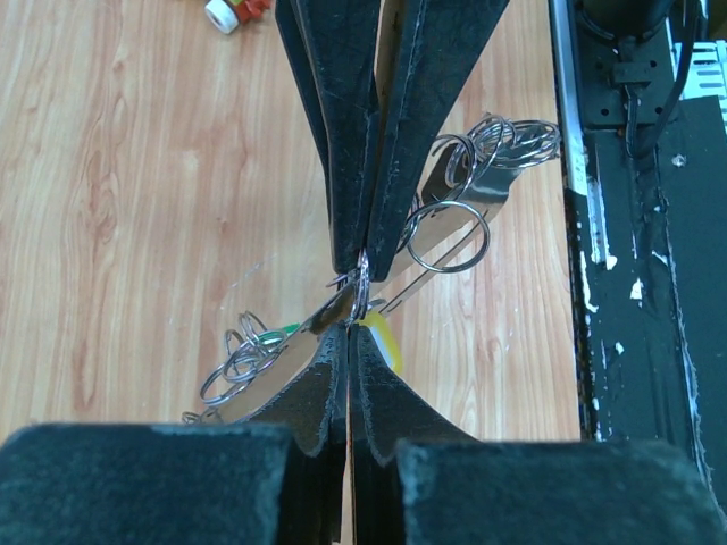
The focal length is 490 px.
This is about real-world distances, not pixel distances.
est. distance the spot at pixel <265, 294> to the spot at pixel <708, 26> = 42 cm
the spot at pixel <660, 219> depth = 36 cm
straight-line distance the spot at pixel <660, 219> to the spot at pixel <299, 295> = 27 cm
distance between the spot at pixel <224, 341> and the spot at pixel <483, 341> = 19 cm
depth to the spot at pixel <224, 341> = 36 cm
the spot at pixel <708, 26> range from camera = 40 cm
